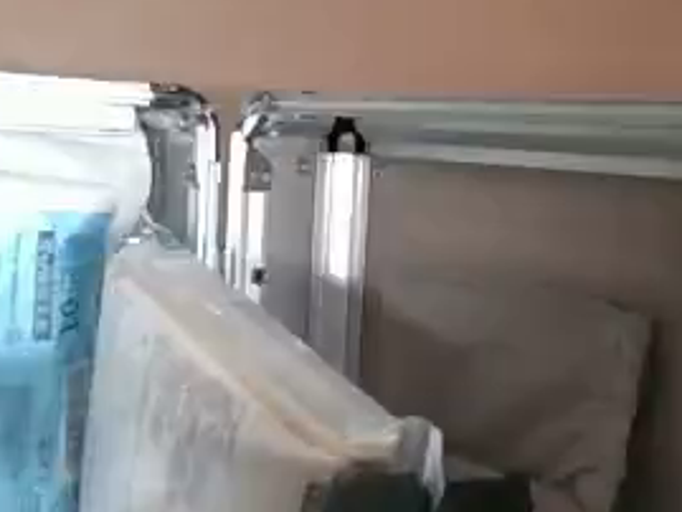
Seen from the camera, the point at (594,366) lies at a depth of 20.4 centimetres.
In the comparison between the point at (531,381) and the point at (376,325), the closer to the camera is the point at (531,381).
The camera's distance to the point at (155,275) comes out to 24.8 centimetres.
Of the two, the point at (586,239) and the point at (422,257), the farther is the point at (422,257).
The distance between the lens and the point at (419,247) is 25.4 centimetres.
